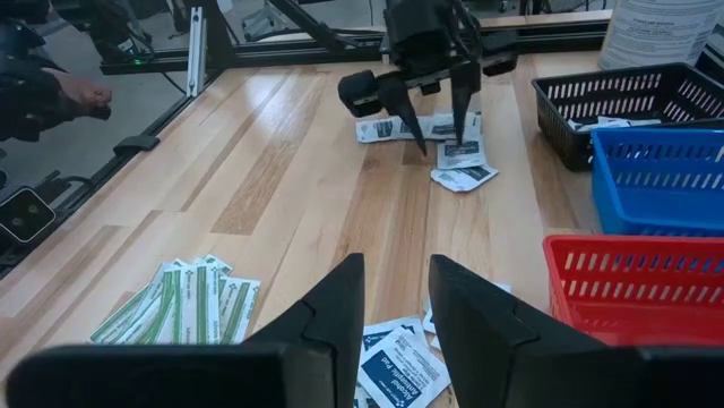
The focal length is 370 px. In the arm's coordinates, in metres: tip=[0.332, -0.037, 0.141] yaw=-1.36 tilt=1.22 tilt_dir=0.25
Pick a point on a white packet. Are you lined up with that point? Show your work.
White packet: pixel (458, 180)
Going straight down, the gripper lands: below the image
Error right in the image: about 0.070 m
Error up in the image: about 0.222 m
Image right, in the arm's axes = (cos(yaw), sin(yaw)) = (cos(-1.36), sin(-1.36)) = (0.209, -0.978)
Image up, in the arm's axes = (-sin(yaw), cos(yaw)) = (0.978, 0.209)
Move = error right * image right + error up * image up = 0.070 * (0.209, -0.978) + 0.222 * (0.978, 0.209) = (0.232, -0.022) m
Goal = tip + move = (0.332, -0.037) + (0.232, -0.022) = (0.564, -0.059) m
Distance to move = sqrt(0.232^2 + (-0.022)^2) = 0.233 m
Lined up (within 0.02 m)? 0.233 >= 0.02, so no
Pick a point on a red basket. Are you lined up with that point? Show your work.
Red basket: pixel (637, 285)
Going straight down, the gripper lands: below the image
Error right in the image: about 0.156 m
Error up in the image: about 0.075 m
Image right, in the arm's axes = (cos(yaw), sin(yaw)) = (cos(-1.36), sin(-1.36)) = (0.209, -0.978)
Image up, in the arm's axes = (-sin(yaw), cos(yaw)) = (0.978, 0.209)
Move = error right * image right + error up * image up = 0.156 * (0.209, -0.978) + 0.075 * (0.978, 0.209) = (0.106, -0.137) m
Goal = tip + move = (0.332, -0.037) + (0.106, -0.137) = (0.438, -0.174) m
Distance to move = sqrt(0.106^2 + (-0.137)^2) = 0.173 m
Lined up (within 0.02 m)? 0.173 >= 0.02, so no
